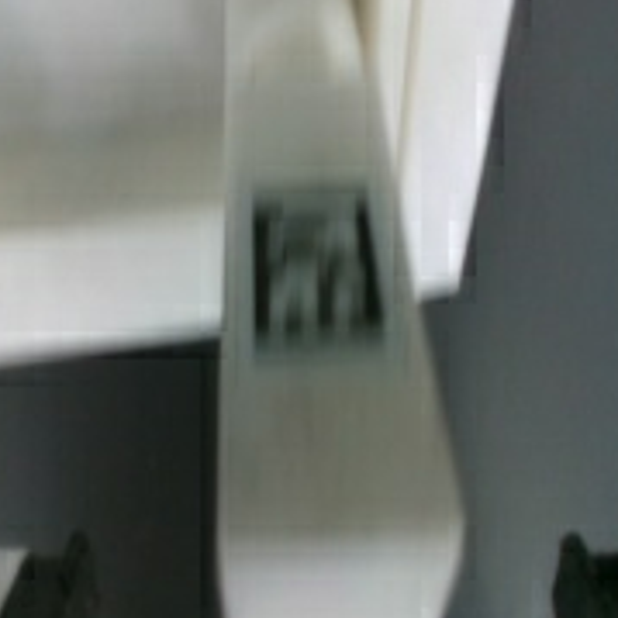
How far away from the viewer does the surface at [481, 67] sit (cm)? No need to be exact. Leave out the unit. 13
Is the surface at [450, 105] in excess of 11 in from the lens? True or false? False.
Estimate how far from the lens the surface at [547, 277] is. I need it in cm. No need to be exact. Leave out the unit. 21
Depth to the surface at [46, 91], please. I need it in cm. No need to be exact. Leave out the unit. 15
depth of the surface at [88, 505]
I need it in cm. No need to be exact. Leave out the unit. 25
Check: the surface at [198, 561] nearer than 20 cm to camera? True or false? False.
